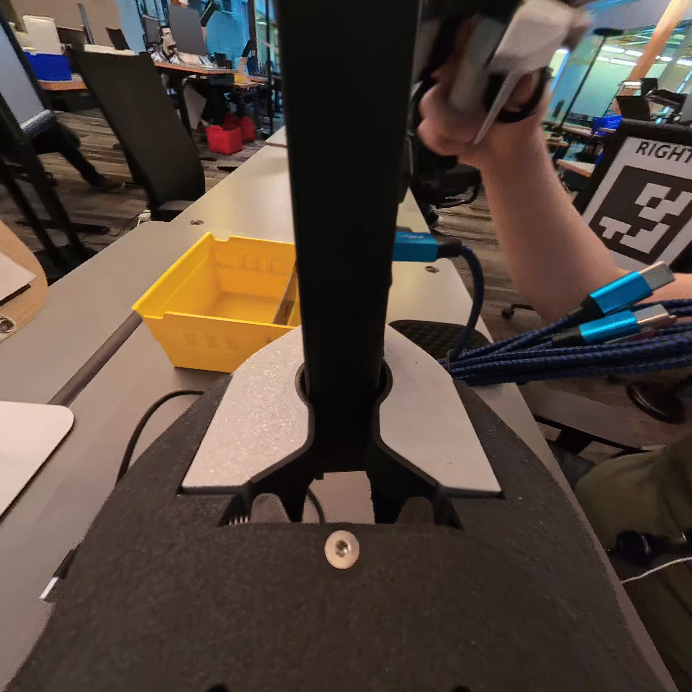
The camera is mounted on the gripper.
**Question:** How much distance separates the camera from the long black plastic USB hub at x=342, y=187?
A: 53 mm
B: 84 mm
**Answer:** A

**Question:** Pixel x=354, y=457 and pixel x=485, y=354: which one is nearer to the camera?
A: pixel x=354, y=457
B: pixel x=485, y=354
**Answer:** A

**Question:** Could you estimate how far pixel x=417, y=498 is from the camera?
A: 60 mm
B: 30 mm
C: 122 mm
**Answer:** A

**Question:** Please report the distance between the lens and pixel x=639, y=182.
A: 2664 mm
B: 576 mm
C: 1239 mm
D: 5732 mm
**Answer:** B

